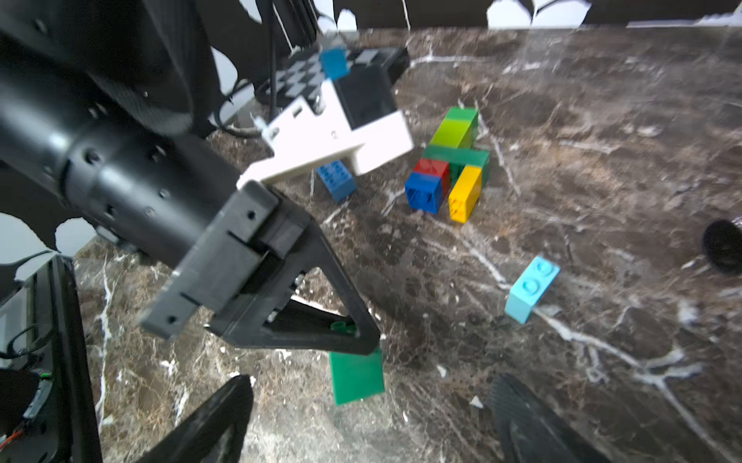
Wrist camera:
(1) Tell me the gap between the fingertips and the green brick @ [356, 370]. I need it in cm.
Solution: Approx. 7.0 cm
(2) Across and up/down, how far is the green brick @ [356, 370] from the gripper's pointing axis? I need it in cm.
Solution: 0.7 cm to the left, 5.2 cm down
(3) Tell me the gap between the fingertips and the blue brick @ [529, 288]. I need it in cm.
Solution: Approx. 13.0 cm
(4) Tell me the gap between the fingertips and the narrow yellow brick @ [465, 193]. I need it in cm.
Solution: Approx. 18.5 cm
